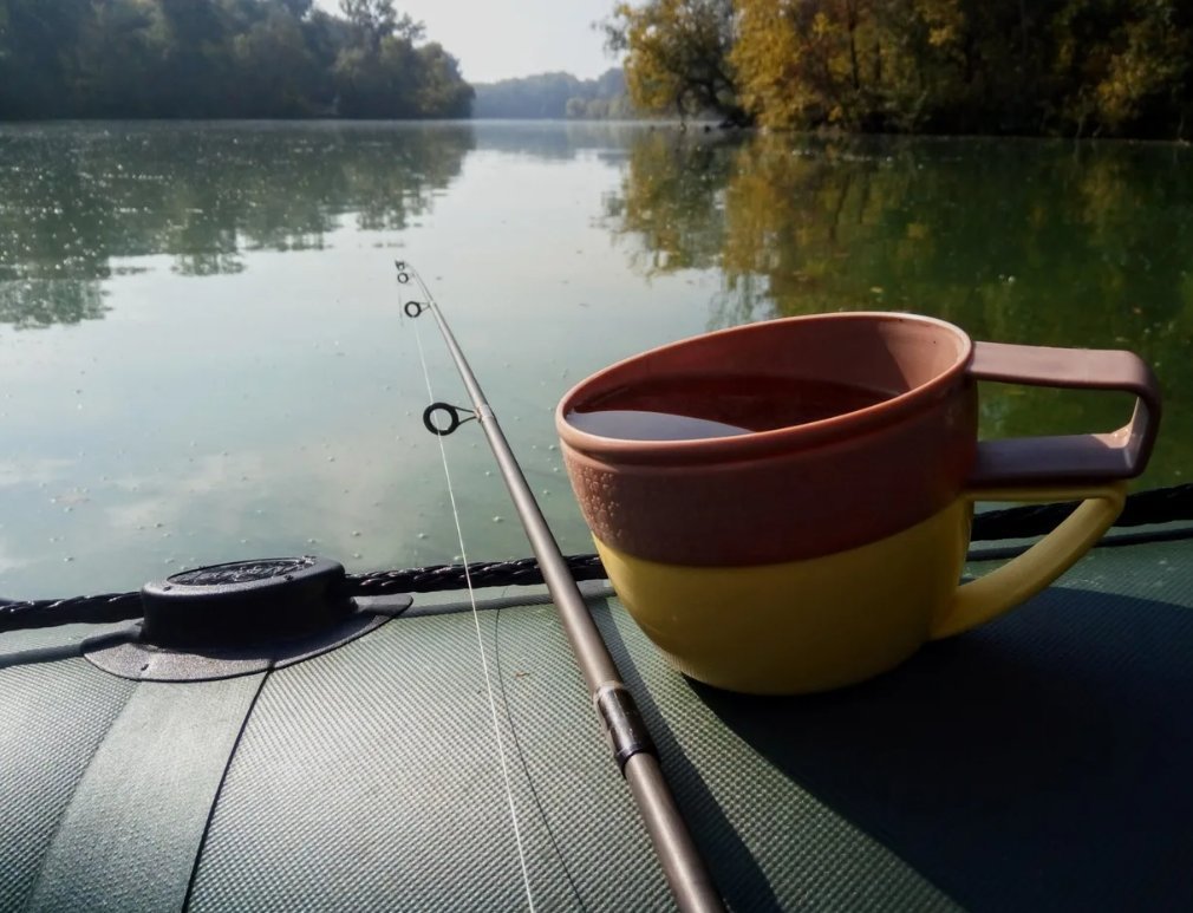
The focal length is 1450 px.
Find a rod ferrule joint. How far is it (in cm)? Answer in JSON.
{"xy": [623, 723], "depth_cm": 30.2}
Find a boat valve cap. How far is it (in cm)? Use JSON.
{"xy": [243, 602], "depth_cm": 42.0}
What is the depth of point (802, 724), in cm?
34.8
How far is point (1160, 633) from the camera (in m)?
0.375
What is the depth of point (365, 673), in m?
0.403
